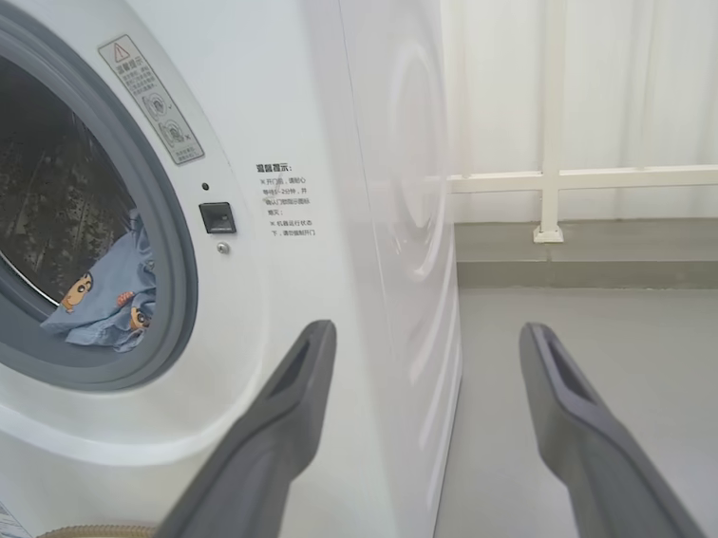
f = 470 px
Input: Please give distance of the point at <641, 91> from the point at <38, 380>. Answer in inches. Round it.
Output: 48
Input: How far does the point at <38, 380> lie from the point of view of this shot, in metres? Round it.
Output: 0.51
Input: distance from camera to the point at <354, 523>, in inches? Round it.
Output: 17
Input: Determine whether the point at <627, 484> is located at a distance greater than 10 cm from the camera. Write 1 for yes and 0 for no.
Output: 0
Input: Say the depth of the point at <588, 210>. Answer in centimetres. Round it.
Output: 124
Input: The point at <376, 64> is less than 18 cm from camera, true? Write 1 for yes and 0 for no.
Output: 0
